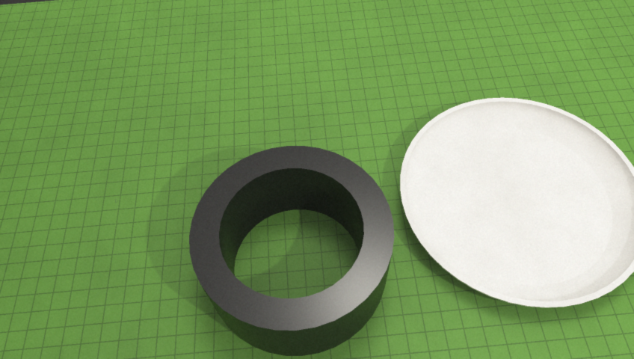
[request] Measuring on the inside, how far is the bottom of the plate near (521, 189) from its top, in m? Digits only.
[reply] 0.011
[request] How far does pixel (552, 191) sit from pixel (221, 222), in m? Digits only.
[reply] 0.208
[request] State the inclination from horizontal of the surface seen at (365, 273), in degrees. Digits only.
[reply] 0
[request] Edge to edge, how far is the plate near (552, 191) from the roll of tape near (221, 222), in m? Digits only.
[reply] 0.017
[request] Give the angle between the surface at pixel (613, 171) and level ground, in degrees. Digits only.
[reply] 34
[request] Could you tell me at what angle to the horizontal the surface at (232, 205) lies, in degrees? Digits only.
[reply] 89
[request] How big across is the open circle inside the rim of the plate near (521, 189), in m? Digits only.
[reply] 0.142
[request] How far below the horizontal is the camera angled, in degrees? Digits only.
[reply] 58
